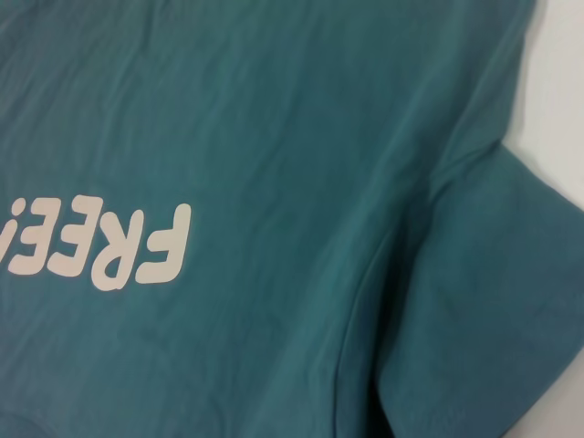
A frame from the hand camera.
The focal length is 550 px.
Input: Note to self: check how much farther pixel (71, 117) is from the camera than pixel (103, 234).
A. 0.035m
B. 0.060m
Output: B. 0.060m
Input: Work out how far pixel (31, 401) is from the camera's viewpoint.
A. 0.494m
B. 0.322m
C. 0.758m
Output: B. 0.322m
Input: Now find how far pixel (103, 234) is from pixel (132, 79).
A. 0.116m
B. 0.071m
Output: A. 0.116m
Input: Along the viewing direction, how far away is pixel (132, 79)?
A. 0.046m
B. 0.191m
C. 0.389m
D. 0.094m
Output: C. 0.389m
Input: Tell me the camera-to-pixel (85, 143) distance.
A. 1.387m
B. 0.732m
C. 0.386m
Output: C. 0.386m
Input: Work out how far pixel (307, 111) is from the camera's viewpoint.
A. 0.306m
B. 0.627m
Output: A. 0.306m
